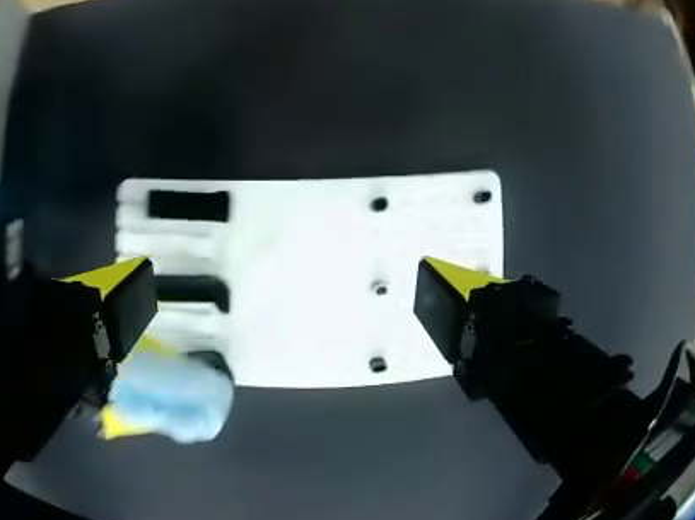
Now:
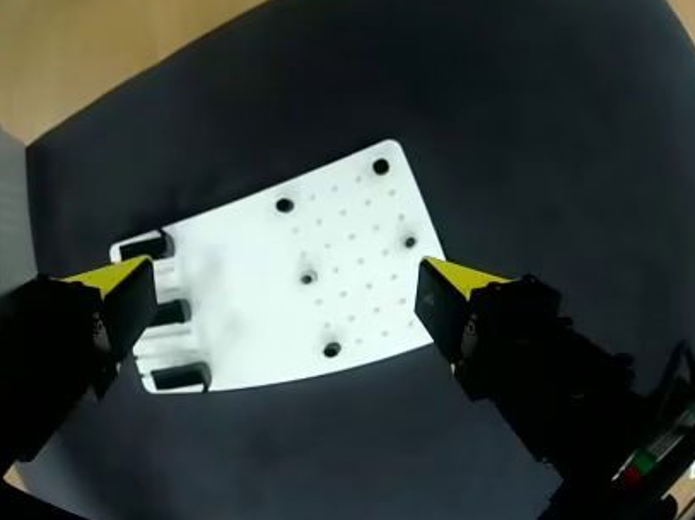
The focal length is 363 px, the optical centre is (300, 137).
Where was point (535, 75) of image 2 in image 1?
[608, 162]
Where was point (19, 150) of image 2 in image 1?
[21, 17]
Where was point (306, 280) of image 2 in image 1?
[379, 289]
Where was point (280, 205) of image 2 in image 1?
[376, 202]
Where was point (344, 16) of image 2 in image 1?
[477, 27]
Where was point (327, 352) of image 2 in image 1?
[373, 365]
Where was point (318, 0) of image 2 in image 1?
out of view
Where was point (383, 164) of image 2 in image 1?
[485, 195]
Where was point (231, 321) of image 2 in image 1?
[271, 313]
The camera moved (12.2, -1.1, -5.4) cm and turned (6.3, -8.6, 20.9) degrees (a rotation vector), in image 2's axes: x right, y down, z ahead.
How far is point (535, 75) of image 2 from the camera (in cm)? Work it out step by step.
Match in image 1: (608, 162)
Lens distortion: too large to triangulate
Depth by eye ≈ 26.4 cm
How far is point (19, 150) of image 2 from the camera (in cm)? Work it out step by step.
Match in image 1: (21, 17)
Lens distortion: too large to triangulate
Depth by eye ≈ 42.1 cm
